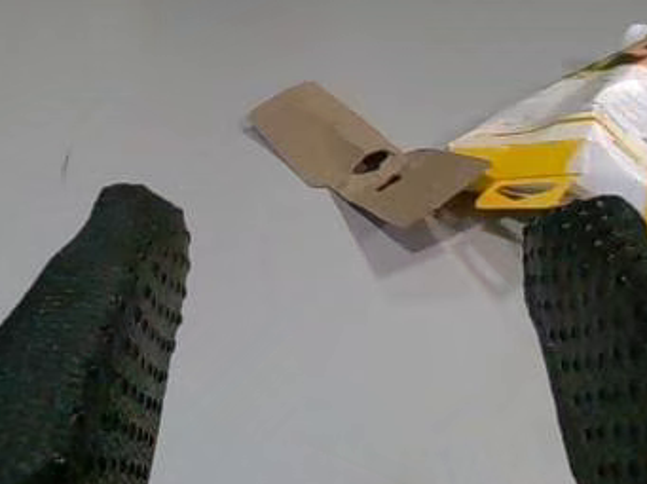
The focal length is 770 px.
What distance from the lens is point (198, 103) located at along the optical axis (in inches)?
18.41

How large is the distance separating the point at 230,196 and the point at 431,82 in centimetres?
18.2

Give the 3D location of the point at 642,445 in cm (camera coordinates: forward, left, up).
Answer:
(7.5, -3.0, -1.9)

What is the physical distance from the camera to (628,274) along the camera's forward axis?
0.080 meters

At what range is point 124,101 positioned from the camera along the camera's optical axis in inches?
18.46

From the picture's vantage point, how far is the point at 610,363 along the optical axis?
82 millimetres

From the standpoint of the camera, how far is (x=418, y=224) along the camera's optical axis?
362 millimetres

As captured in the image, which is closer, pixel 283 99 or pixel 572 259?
pixel 572 259

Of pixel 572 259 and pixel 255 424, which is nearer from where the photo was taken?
pixel 572 259

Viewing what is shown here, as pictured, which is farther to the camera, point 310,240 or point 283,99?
point 283,99

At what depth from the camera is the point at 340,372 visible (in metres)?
0.281

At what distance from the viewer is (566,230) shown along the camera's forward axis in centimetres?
9.4

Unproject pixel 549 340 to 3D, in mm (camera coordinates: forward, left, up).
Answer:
(99, -29, -12)

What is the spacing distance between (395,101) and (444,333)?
20.8 cm

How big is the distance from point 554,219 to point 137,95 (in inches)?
16.29

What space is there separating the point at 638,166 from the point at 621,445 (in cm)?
26.8

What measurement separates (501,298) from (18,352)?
270mm

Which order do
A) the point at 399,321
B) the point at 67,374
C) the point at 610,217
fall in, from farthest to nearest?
the point at 399,321 → the point at 610,217 → the point at 67,374

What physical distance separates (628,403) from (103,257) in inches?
2.17

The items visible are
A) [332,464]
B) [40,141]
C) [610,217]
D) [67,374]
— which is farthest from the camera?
[40,141]

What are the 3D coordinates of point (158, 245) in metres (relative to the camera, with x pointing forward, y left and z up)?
(0.092, 0.020, 0.000)

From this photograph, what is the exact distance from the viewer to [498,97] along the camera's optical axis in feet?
1.554

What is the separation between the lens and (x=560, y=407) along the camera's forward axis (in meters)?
0.096
